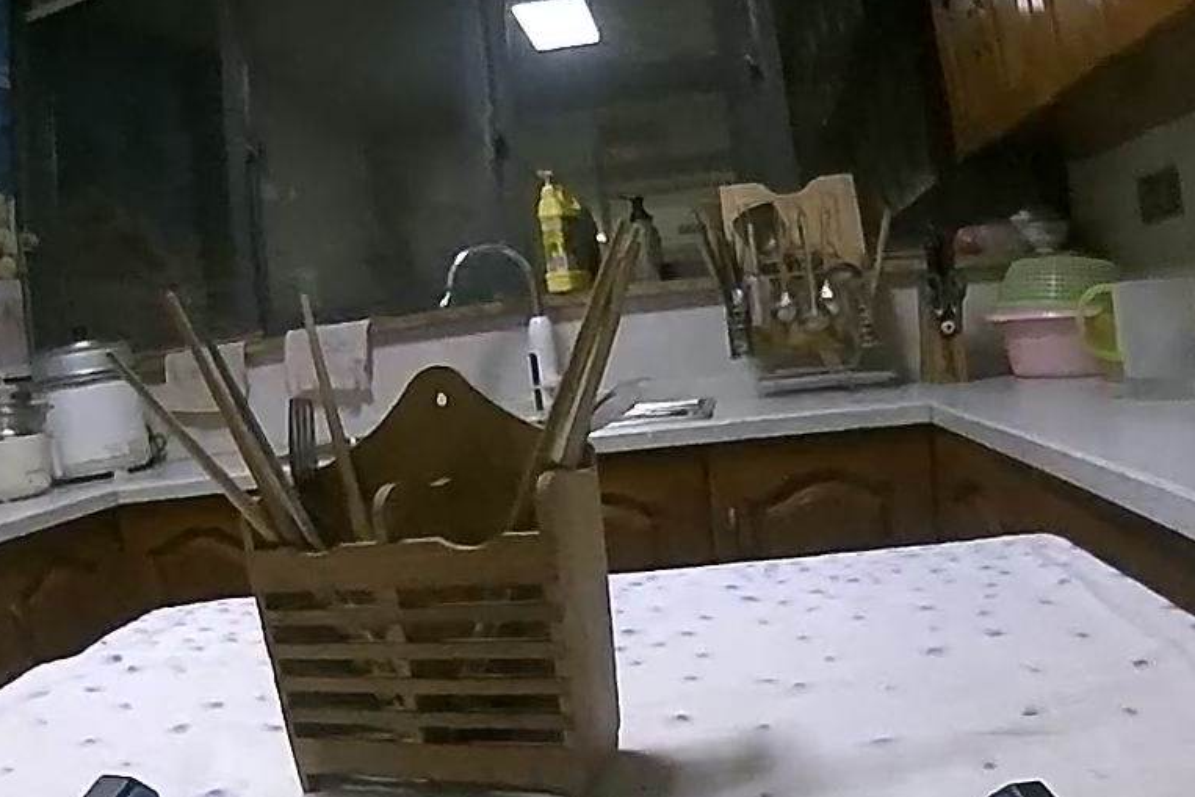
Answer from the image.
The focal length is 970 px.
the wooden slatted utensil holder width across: 154 millimeters
